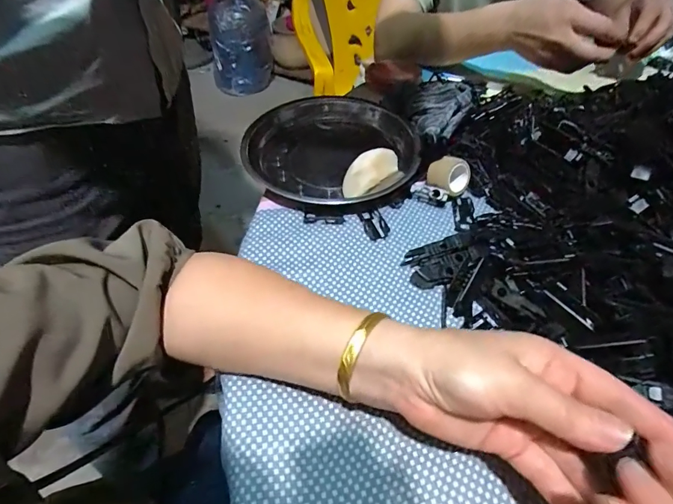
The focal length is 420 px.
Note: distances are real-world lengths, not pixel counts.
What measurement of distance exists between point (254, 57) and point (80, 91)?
2.26 meters

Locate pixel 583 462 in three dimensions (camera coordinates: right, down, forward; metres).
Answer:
(0.118, 0.101, 0.198)

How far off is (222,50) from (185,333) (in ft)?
7.71

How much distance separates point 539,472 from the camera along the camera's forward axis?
0.682ft

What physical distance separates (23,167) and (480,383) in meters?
0.45

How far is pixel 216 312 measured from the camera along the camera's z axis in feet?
0.90

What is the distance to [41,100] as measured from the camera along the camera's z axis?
0.37 metres

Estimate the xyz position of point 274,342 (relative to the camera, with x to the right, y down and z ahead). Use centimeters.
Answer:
(-3.7, 5.5, 25.4)

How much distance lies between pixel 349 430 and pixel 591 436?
143 mm

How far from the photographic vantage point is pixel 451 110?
42.1cm

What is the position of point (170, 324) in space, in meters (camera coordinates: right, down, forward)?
(-0.109, 0.048, 0.275)

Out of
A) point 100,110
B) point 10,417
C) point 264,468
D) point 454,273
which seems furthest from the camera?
point 100,110

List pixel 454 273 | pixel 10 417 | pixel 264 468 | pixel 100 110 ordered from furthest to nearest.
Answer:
pixel 100 110, pixel 454 273, pixel 264 468, pixel 10 417

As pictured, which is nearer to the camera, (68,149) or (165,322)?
(165,322)

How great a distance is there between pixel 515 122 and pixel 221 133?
1872 millimetres

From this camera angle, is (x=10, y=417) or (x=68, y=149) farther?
(x=68, y=149)

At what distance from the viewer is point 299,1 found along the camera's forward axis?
1.33m

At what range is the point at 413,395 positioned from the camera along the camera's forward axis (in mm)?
214

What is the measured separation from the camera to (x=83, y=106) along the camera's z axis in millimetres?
398

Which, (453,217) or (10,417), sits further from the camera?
(453,217)

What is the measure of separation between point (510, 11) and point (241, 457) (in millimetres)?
599

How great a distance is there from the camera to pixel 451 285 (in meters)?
0.35

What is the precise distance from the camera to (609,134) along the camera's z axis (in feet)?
1.39
